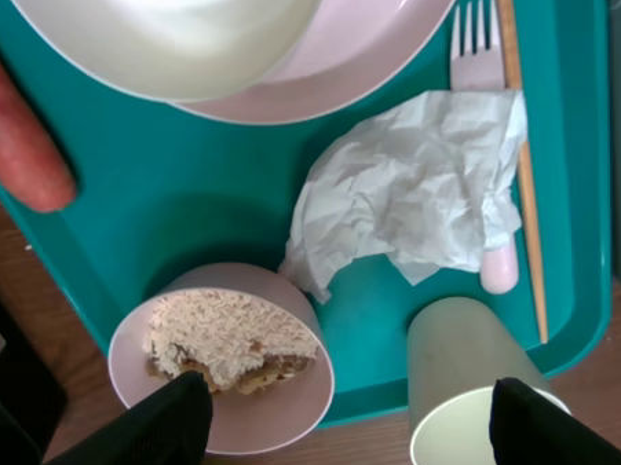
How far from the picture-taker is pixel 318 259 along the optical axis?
0.756 feet

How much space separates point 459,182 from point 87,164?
0.189 meters

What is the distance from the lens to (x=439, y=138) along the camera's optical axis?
19.9 cm

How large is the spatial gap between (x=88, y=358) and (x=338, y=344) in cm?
16.7

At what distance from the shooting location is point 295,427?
25.9cm

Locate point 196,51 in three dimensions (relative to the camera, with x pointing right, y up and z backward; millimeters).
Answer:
(-51, 82, -208)

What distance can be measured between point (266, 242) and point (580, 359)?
0.208m

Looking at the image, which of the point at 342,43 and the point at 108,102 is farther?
the point at 108,102

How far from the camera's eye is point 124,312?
28.7 cm

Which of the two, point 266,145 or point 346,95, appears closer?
point 346,95

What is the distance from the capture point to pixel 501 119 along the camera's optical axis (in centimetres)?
18.5

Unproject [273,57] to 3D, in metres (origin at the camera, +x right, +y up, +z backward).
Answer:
(-0.014, 0.067, -0.174)

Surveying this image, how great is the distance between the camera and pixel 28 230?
0.817ft

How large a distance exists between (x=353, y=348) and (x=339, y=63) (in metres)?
0.175

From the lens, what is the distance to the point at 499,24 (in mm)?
195

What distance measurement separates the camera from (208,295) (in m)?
0.257

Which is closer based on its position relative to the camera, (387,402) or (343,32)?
(343,32)

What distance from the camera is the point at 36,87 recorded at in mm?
229

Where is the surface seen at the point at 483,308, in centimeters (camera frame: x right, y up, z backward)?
(10.1, -4.5, -25.2)

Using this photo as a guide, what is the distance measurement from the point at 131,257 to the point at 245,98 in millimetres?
122

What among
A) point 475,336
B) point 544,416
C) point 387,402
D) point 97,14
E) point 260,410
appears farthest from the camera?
point 387,402

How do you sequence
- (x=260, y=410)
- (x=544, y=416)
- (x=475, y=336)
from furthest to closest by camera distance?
(x=260, y=410) → (x=475, y=336) → (x=544, y=416)

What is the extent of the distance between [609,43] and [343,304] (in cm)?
19.3
